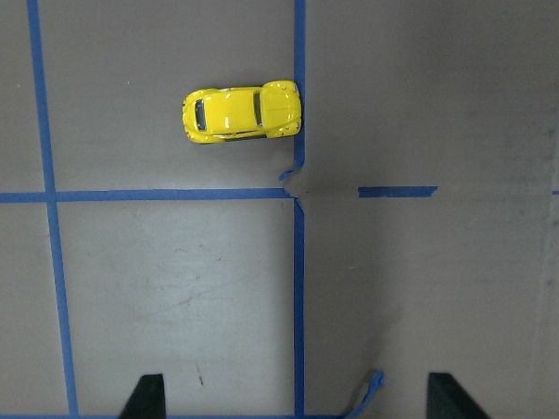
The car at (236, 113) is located 25.8 cm from the end effector's fingertips.
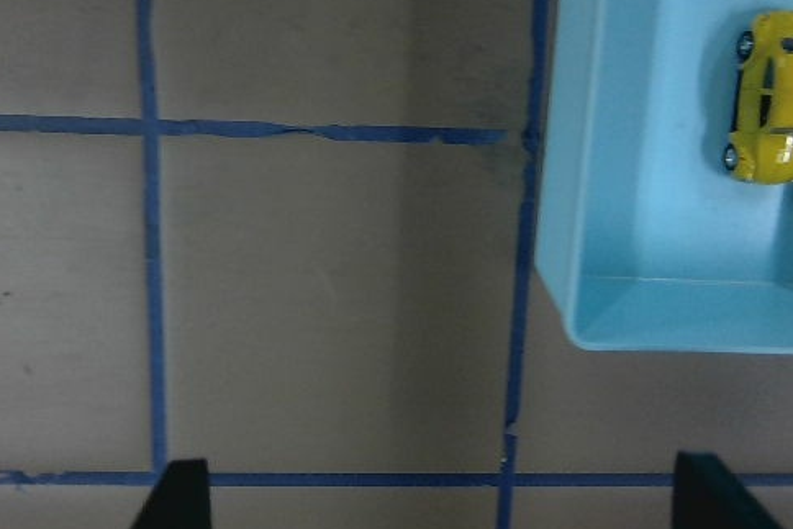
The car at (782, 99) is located 38.6 cm from the end effector's fingertips.
